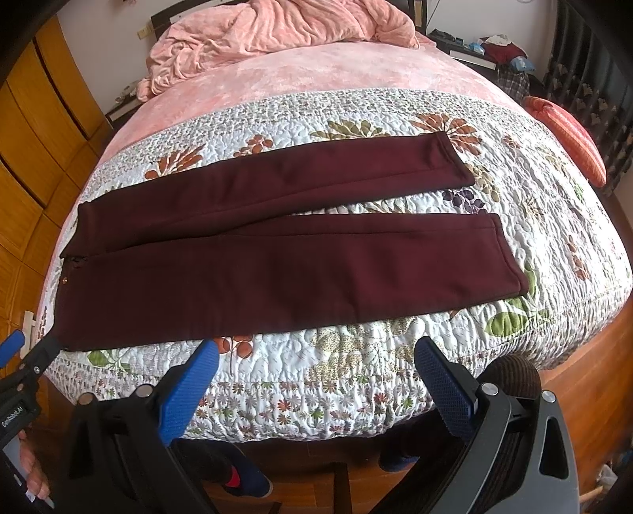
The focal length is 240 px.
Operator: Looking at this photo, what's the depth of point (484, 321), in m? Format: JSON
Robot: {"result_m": 0.229}
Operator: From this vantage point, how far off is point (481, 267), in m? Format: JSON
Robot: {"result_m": 0.255}
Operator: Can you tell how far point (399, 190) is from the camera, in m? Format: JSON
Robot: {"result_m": 0.329}
